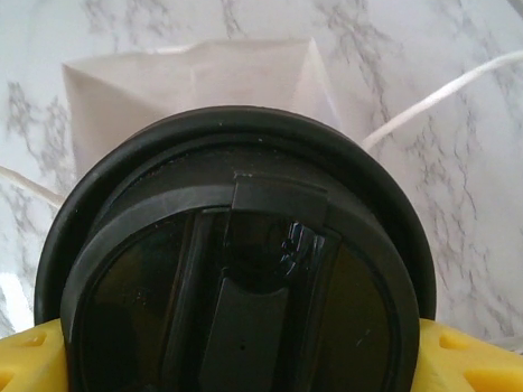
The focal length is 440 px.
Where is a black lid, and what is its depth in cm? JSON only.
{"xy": [239, 299], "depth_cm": 7.9}
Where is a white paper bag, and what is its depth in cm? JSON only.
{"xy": [278, 78], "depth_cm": 49.9}
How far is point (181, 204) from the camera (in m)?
0.07
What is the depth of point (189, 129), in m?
0.09
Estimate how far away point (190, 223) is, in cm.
7.7
